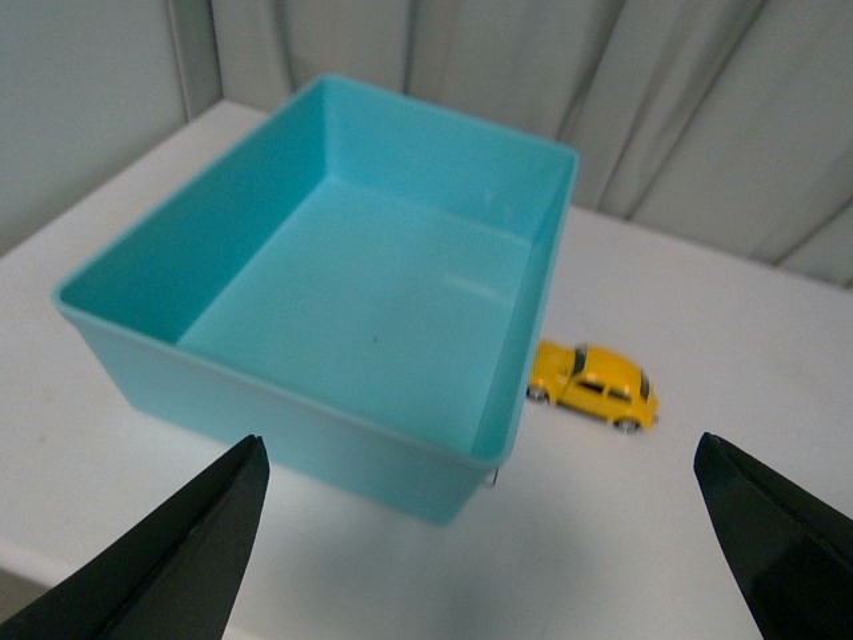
Input: sideways move needed to align with the light blue bin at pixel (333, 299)?
Output: 8.2 centimetres left
Input: What's the distance to the light blue bin from the camera position?
Output: approx. 42.8 centimetres
